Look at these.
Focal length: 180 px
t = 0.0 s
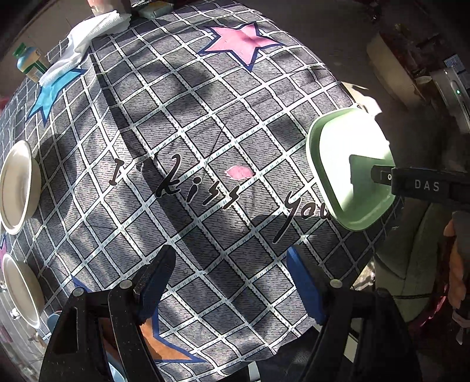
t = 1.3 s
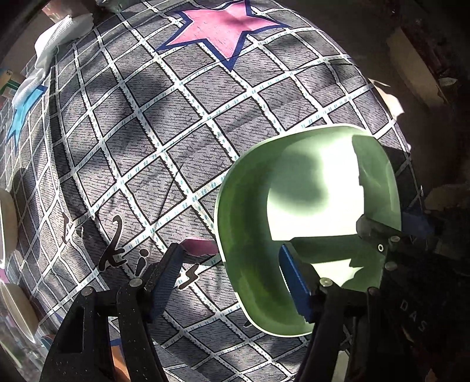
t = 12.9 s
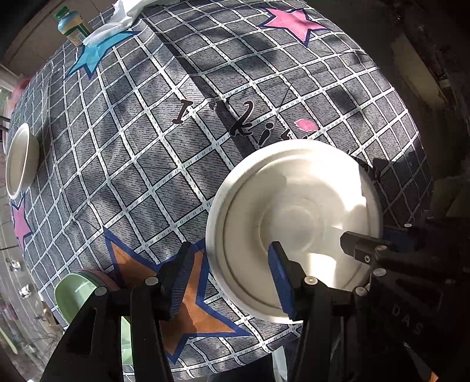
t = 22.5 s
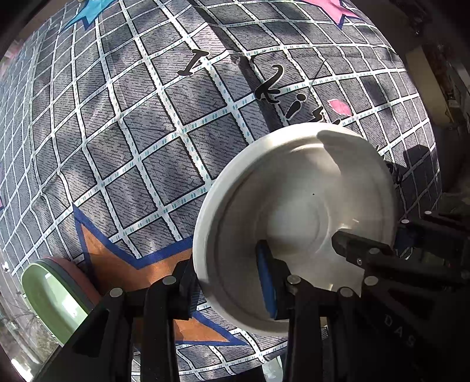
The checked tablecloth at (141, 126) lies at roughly 143mm from the camera.
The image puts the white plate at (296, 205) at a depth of 129mm.
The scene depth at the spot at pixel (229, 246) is 113mm.
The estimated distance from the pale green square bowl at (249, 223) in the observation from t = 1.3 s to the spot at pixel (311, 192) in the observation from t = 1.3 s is 48mm.
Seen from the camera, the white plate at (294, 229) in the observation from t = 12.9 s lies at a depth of 167mm.
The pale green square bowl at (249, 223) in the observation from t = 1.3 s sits 120mm from the camera.
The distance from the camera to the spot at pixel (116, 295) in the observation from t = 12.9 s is 75mm.
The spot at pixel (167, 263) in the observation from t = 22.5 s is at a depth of 159mm.
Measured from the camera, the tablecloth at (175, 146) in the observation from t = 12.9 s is 182mm away.
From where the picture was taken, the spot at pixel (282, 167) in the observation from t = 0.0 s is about 233mm away.
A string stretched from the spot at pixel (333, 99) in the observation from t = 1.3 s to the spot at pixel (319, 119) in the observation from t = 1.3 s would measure 31mm.
